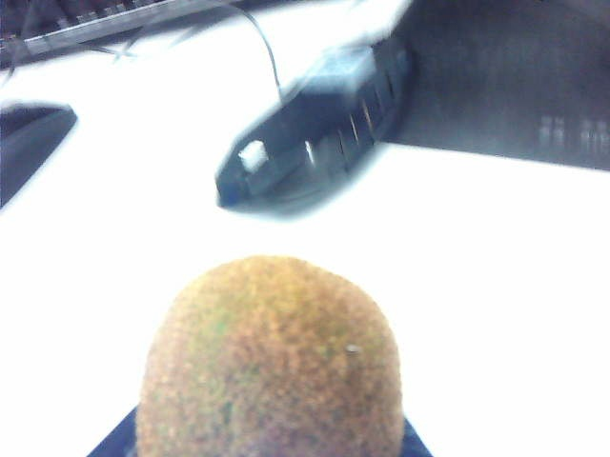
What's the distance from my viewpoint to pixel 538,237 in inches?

7 inches

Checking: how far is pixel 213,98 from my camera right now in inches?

11 inches

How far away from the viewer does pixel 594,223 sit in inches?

7 inches

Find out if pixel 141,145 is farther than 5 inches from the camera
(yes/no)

yes

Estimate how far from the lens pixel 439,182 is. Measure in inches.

8 inches

